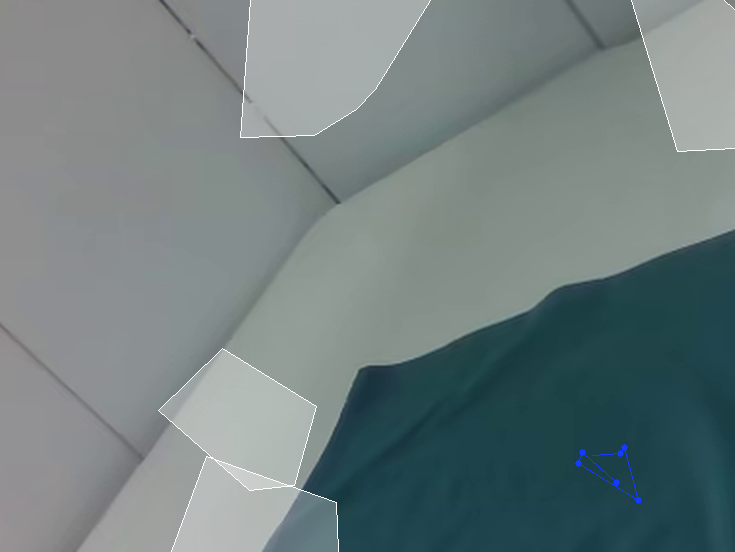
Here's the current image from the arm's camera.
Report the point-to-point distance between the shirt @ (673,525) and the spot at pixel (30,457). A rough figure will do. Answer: Approx. 0.72 m.
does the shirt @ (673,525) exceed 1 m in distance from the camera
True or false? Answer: False.
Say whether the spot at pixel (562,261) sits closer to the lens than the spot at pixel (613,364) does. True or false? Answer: False.
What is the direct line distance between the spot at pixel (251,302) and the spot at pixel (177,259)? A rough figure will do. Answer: Approx. 0.10 m.
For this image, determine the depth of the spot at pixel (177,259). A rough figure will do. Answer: Approx. 1.19 m.
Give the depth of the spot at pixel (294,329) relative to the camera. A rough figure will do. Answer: Approx. 1.07 m.
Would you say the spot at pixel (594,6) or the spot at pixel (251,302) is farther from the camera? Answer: The spot at pixel (251,302).
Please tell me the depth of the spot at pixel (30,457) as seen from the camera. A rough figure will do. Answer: Approx. 1.04 m.
